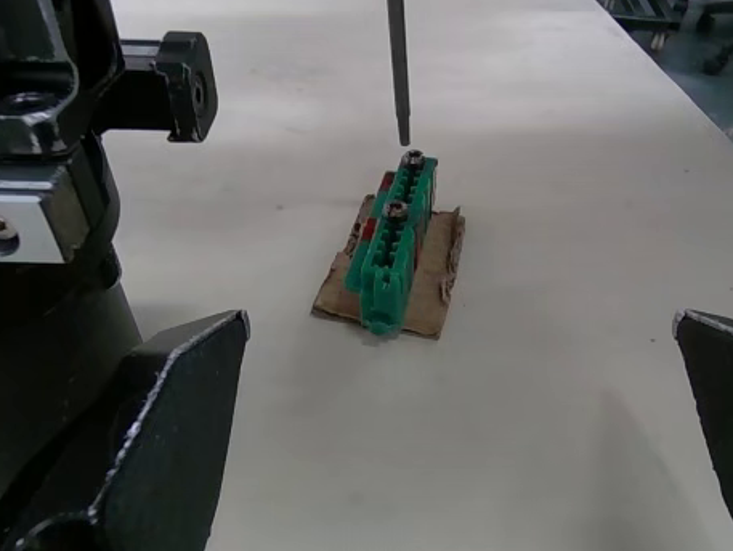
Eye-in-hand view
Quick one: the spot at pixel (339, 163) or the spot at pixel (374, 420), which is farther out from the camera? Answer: The more distant is the spot at pixel (339, 163).
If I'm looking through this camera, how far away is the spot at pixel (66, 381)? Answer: It's 0.094 meters away.
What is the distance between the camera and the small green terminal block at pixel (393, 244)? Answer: It's about 0.132 meters away.
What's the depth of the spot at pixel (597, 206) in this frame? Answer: About 0.162 meters.
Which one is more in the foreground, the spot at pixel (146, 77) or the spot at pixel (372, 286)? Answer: The spot at pixel (146, 77) is closer.
